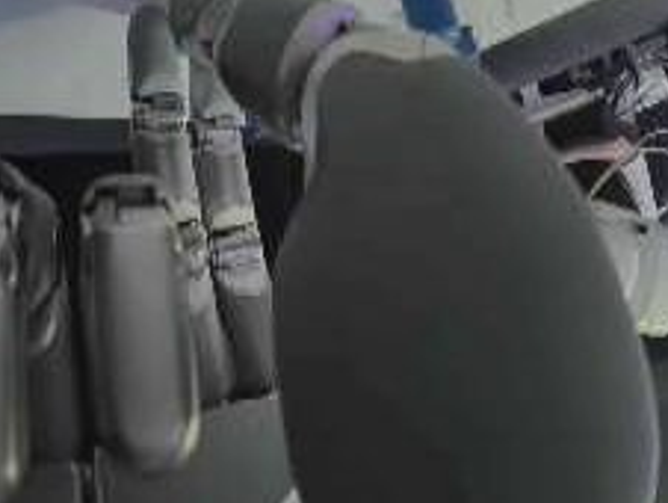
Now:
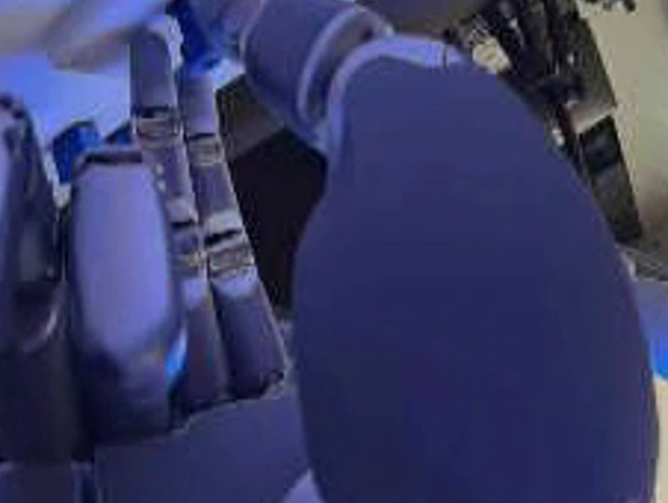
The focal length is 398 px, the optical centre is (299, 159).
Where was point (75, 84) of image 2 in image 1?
[489, 0]
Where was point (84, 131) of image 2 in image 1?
[470, 35]
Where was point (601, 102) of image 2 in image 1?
out of view
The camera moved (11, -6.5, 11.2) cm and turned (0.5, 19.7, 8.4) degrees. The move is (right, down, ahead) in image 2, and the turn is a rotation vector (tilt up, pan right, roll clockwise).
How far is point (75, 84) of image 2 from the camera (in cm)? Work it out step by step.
In image 1: (489, 0)
Lens distortion: too large to triangulate
Estimated depth ≈ 13.9 cm
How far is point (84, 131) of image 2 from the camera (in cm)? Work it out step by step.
In image 1: (470, 35)
Lens distortion: too large to triangulate
Estimated depth ≈ 16.3 cm
